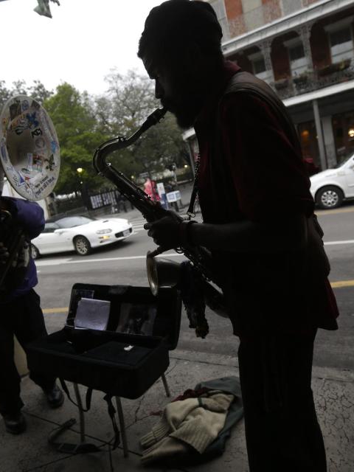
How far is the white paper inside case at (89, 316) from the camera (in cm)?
280.5
